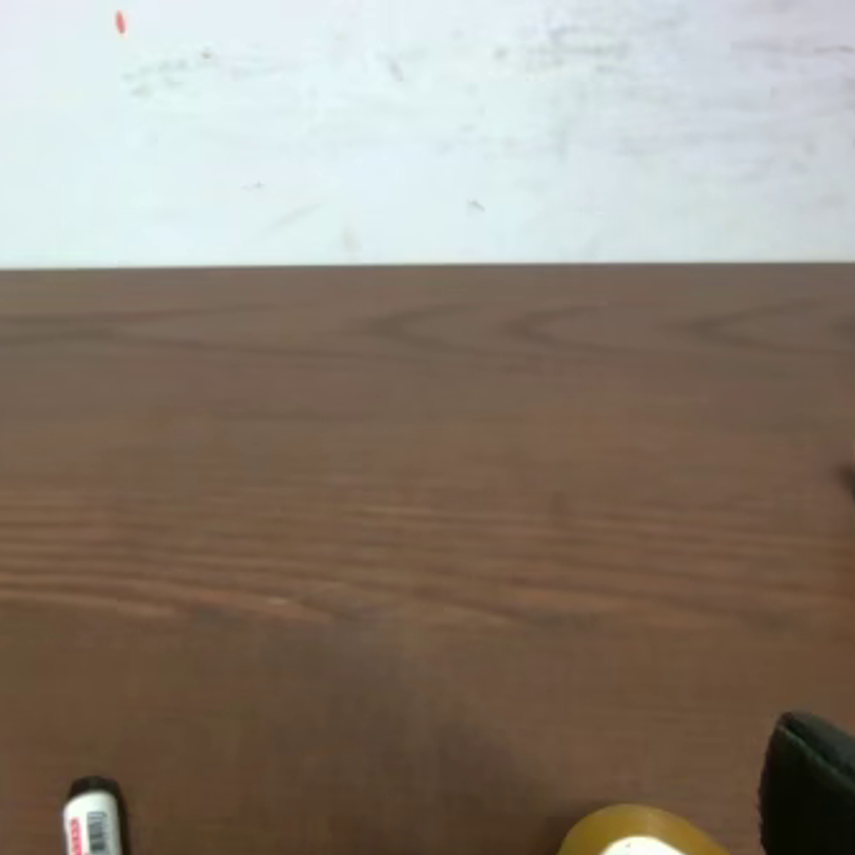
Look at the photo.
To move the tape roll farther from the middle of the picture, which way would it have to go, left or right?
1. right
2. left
1
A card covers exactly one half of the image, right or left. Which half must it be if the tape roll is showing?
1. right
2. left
2
